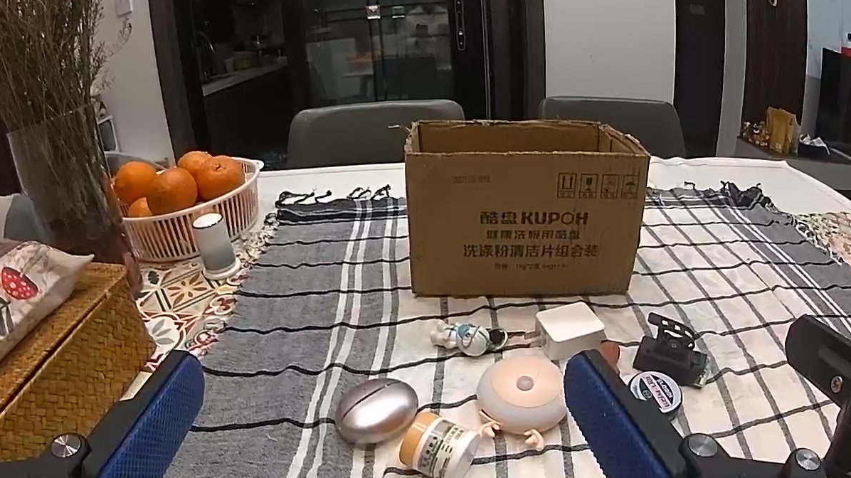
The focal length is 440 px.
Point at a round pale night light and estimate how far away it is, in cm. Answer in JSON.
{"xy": [521, 392], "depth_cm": 28.3}
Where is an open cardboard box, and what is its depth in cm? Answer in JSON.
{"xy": [528, 216], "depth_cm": 38.7}
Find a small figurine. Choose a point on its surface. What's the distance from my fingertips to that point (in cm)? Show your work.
Where the fingertips would meet: pixel (382, 344), depth ≈ 13.1 cm
Small figurine: pixel (460, 337), depth ≈ 36.1 cm
Forward = object depth − fingertip depth = 36.1 − 13.1 = 23.0 cm
Right of the fingertips ≈ 6.6 cm
Down from the fingertips ≈ 5.7 cm
Straight-line distance = √(forward² + right² + down²) = √(23.0² + 6.6² + 5.7²) = 24.6 cm
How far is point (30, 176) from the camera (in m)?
0.373
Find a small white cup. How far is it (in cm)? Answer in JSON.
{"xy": [213, 245], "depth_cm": 50.5}
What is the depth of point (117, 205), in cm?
47.0
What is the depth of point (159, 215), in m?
0.525
